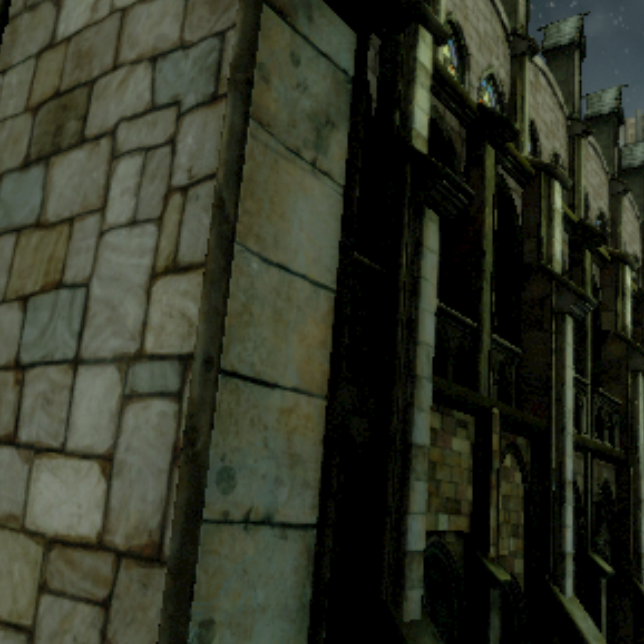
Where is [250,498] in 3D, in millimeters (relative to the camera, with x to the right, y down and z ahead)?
(-307, 748, 3007)

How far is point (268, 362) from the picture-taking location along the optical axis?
10.4 ft

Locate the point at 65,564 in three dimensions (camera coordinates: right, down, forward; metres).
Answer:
(-1.18, 1.12, 3.21)

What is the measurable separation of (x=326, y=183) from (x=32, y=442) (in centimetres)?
201

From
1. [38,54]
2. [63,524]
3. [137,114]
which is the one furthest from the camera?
[38,54]

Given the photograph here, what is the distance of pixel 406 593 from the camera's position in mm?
8760

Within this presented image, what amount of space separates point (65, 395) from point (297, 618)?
1.56 m

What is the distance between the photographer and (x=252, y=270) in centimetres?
313

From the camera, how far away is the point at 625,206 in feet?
117

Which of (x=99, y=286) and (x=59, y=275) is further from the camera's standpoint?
(x=59, y=275)

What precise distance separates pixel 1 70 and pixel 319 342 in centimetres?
321

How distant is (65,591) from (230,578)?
0.86m

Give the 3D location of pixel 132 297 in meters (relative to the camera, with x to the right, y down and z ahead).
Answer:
(-0.92, -0.12, 3.40)

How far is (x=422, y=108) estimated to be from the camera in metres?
10.7

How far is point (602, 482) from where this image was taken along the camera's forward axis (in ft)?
58.2

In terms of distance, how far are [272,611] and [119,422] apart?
3.55 ft

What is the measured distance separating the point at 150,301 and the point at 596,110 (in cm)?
3541

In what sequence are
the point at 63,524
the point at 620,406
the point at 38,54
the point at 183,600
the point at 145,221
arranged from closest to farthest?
the point at 183,600 < the point at 63,524 < the point at 145,221 < the point at 38,54 < the point at 620,406

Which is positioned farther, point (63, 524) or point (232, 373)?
point (63, 524)

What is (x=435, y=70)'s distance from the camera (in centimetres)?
1201

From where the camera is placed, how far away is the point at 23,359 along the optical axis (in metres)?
3.82

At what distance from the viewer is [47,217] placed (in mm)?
4061

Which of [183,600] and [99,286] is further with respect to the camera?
[99,286]
